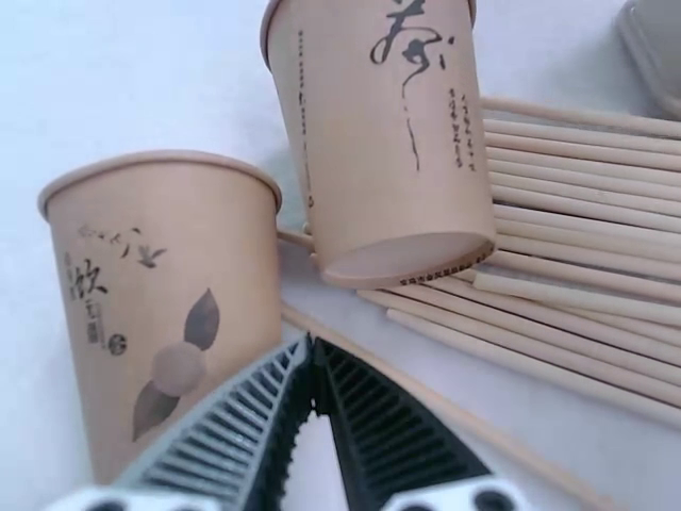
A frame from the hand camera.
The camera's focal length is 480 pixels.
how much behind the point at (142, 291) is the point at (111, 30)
88 mm
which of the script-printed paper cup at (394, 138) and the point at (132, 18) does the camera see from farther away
The point at (132, 18)
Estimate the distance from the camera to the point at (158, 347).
125 mm
